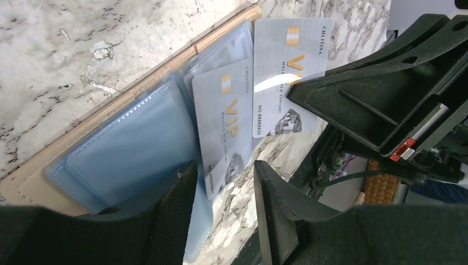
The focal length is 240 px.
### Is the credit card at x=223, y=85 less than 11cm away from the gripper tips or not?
Yes.

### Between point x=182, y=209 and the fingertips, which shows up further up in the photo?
The fingertips.

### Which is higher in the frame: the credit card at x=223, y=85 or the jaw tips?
The credit card at x=223, y=85.

